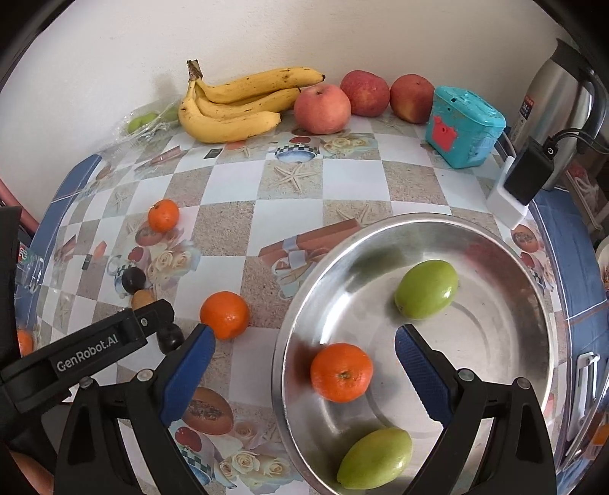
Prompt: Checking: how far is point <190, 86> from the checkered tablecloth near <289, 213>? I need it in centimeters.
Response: roughly 27.3 centimeters

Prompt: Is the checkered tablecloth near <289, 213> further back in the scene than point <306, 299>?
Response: yes

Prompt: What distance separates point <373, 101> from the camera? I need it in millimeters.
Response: roughly 249 millimeters

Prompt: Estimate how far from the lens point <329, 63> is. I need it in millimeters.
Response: roughly 274 millimeters

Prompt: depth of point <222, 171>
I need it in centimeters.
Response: roughly 24.7 centimeters

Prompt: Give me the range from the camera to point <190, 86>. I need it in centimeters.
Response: roughly 24.9 centimeters

